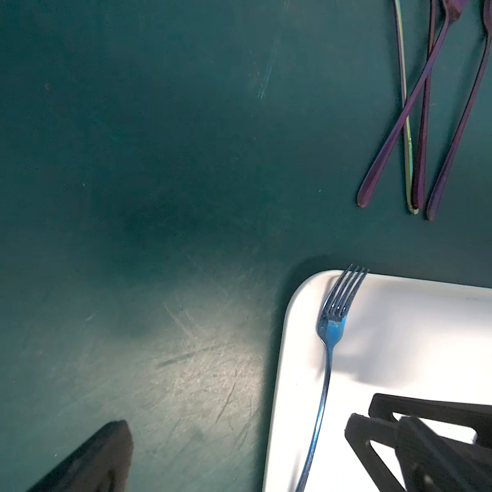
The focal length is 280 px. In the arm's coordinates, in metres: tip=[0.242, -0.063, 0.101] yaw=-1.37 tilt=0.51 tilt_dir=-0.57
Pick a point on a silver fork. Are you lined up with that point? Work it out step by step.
Silver fork: pixel (335, 308)
Where the gripper would land: (215, 320)
Gap right in the image ≈ 0.087 m
Gap up in the image ≈ 0.000 m
Image right, in the arm's axes = (cos(yaw), sin(yaw)) = (cos(-1.37), sin(-1.37)) = (0.199, -0.980)
Image up, in the arm's axes = (-sin(yaw), cos(yaw)) = (0.980, 0.199)
Move = gap right × image right + gap up × image up = 0.087 × (0.199, -0.980) + 0.000 × (0.980, 0.199) = (0.017, -0.085) m
Target = tip + move = (0.242, -0.063) + (0.017, -0.085) = (0.259, -0.148) m
Distance to move = √(0.017² + (-0.085)²) = 0.087 m
Lined up (within 0.02 m)? 0.087 ≥ 0.02, so no
